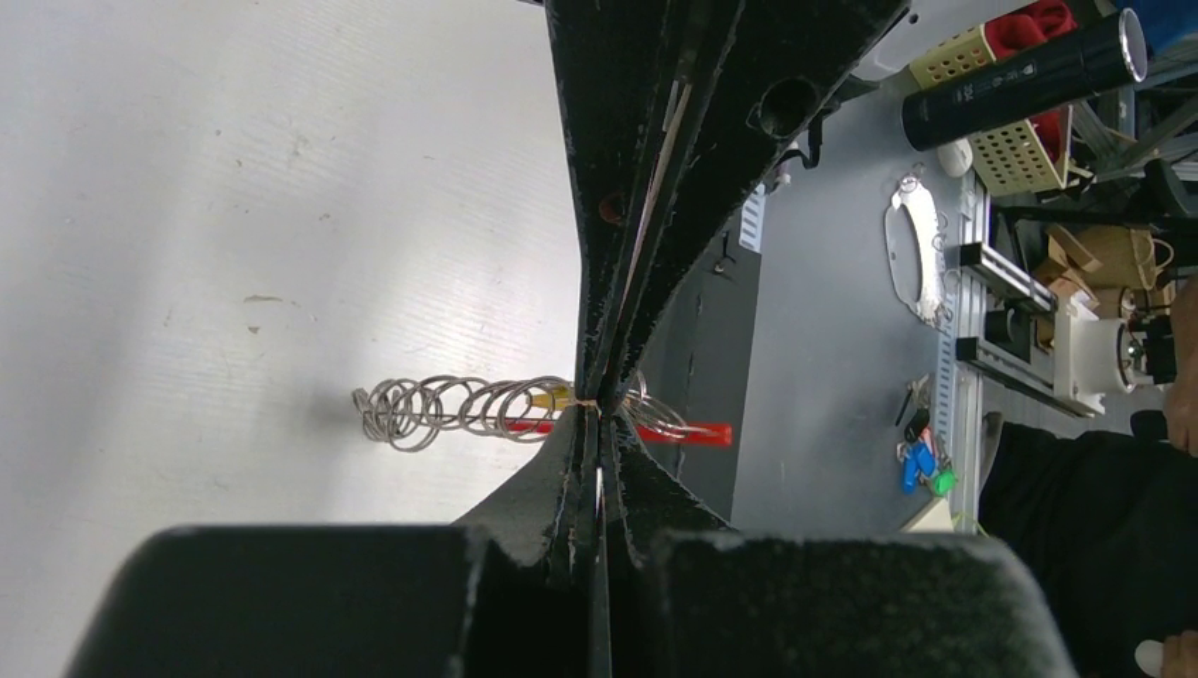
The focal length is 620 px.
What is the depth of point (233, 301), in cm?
30.5
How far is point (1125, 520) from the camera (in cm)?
82.9
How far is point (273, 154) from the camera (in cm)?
32.2
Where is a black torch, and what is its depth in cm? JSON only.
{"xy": [1087, 62], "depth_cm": 58.7}
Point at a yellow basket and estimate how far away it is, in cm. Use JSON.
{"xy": [1016, 168], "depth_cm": 81.0}
